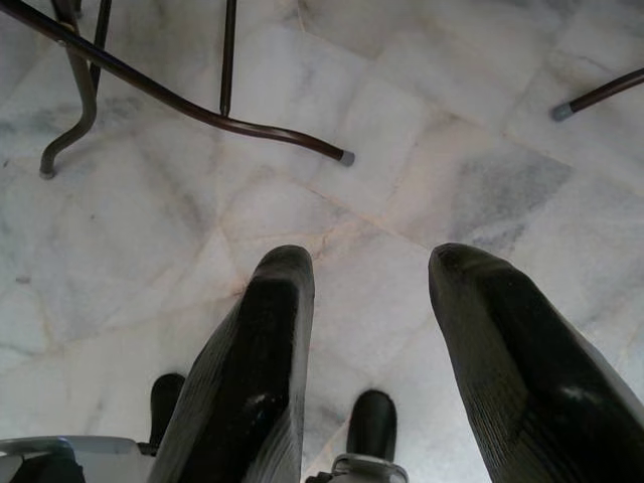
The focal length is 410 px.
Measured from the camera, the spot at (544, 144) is 72.3 cm away.
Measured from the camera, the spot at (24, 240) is 84.0 cm away.
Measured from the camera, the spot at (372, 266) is 70.5 cm away.
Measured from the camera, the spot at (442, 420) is 62.6 cm away.
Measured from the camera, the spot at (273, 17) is 89.5 cm away.
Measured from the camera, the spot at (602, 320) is 63.4 cm away.
